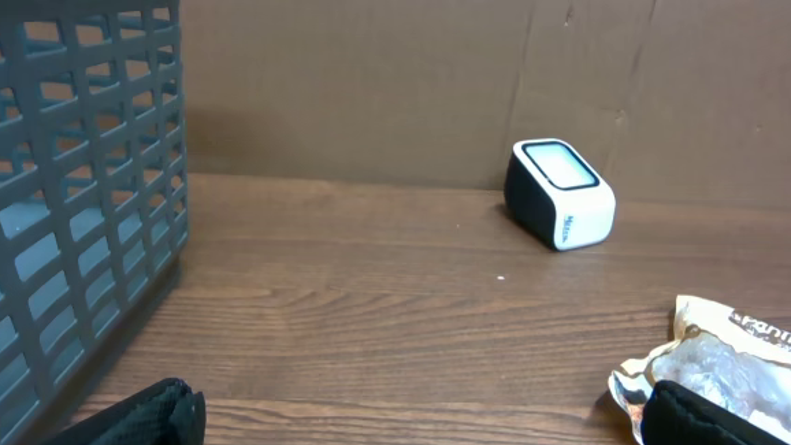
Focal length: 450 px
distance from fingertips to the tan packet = 338 mm
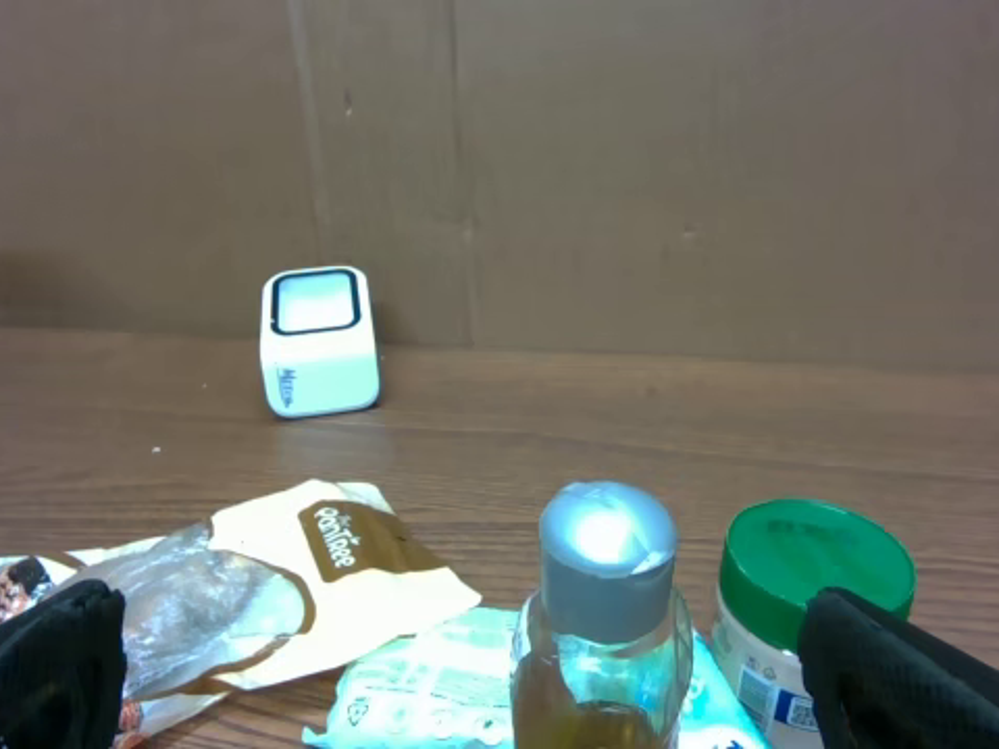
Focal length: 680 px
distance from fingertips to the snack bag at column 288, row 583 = 266 mm
